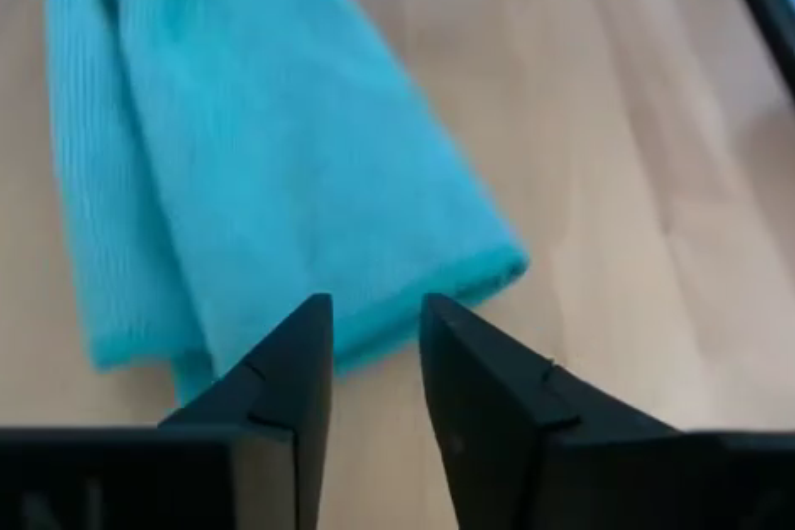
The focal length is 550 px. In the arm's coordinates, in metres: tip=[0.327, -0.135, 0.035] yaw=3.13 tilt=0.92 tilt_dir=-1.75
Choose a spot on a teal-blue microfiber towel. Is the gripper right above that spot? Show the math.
Teal-blue microfiber towel: at (269, 183)
Going straight down, the gripper lands at: (333, 379)
Error right in the image ≈ -0.021 m
Error up in the image ≈ 0.050 m
Image right, in the arm's axes = (cos(yaw), sin(yaw)) = (cos(3.13), sin(3.13)) = (-1.000, 0.012)
Image up, in the arm's axes = (-sin(yaw), cos(yaw)) = (-0.012, -1.000)
Move = error right × image right + error up × image up = -0.021 × (-1.000, 0.012) + 0.050 × (-0.012, -1.000) = (0.020, -0.050) m
New position = tip + move = (0.327, -0.135) + (0.020, -0.050) = (0.347, -0.185) m
Distance to move = √(0.020² + (-0.050)²) = 0.054 m
Lined up (within 0.02 m)? 0.054 ≥ 0.02, so no
